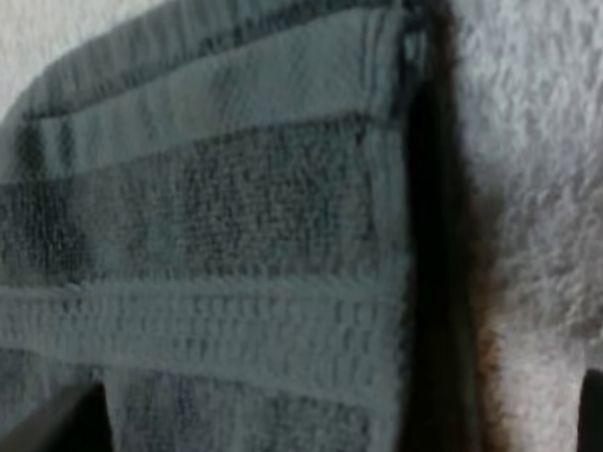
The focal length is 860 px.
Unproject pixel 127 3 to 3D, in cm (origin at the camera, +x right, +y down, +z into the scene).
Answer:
(-4.2, -5.4, 21.1)

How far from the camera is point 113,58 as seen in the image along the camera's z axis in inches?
8.60

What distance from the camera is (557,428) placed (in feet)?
0.440

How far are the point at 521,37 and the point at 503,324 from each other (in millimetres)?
45

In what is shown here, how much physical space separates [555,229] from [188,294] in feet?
0.339

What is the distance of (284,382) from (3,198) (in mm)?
137

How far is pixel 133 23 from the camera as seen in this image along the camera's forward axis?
0.209m

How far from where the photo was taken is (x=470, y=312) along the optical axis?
144mm

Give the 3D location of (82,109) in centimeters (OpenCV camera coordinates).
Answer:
(-6.0, -3.2, 23.5)

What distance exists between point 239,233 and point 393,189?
4.8 centimetres

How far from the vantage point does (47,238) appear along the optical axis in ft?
0.853

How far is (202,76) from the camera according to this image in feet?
0.615

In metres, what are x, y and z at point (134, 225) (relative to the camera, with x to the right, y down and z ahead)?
(-0.043, 0.000, 0.221)

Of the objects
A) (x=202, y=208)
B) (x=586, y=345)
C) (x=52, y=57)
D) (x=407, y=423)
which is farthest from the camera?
(x=52, y=57)

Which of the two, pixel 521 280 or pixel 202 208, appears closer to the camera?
pixel 521 280

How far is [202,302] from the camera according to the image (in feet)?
0.663

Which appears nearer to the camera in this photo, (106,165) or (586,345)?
(586,345)

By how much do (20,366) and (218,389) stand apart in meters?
0.118

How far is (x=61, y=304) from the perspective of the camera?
10.28 inches

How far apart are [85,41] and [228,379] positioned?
10.0 centimetres

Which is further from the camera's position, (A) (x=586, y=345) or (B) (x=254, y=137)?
(B) (x=254, y=137)

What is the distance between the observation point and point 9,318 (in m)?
0.292

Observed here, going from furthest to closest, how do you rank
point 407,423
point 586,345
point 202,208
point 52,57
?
1. point 52,57
2. point 202,208
3. point 407,423
4. point 586,345
